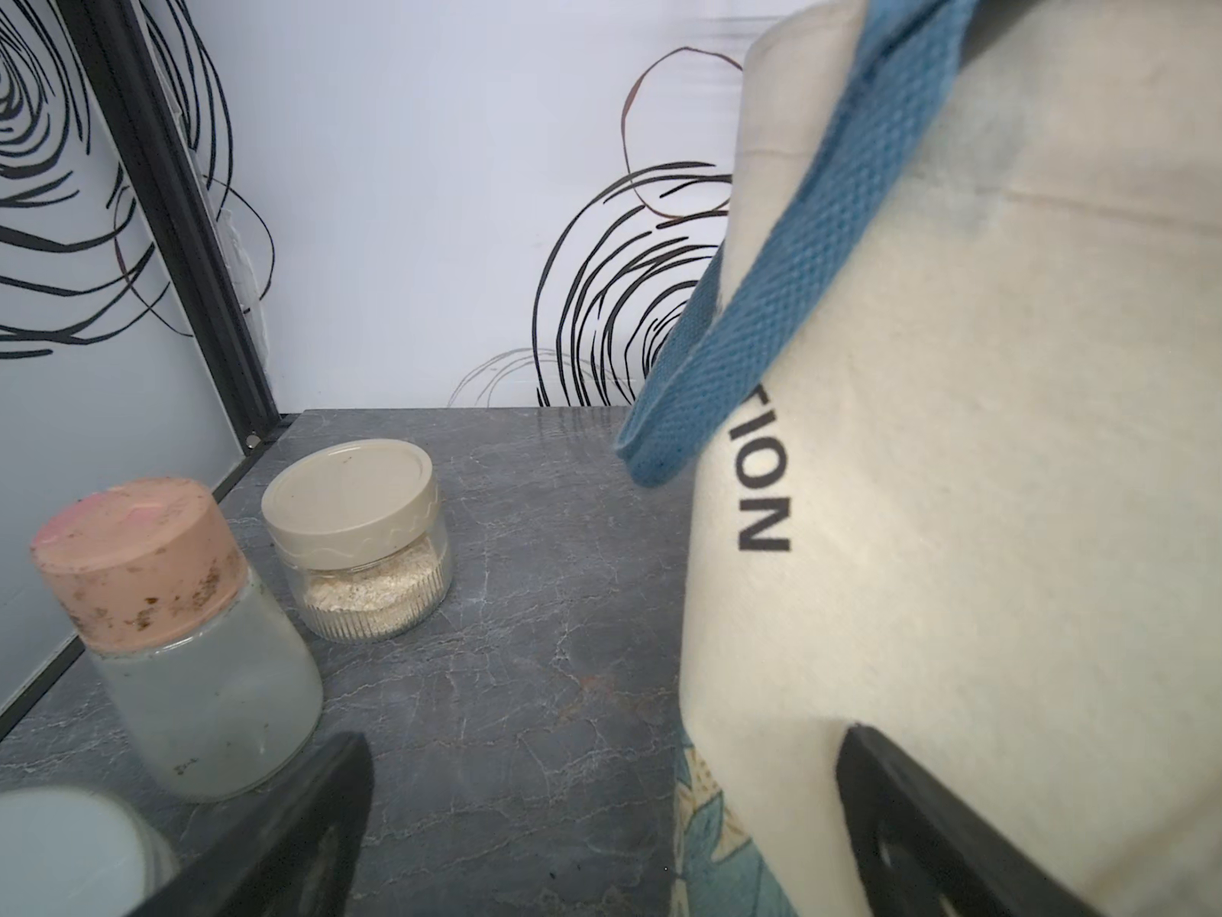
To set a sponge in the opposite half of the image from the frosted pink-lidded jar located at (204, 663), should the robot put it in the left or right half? right
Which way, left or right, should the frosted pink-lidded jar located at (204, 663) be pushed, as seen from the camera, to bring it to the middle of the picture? right
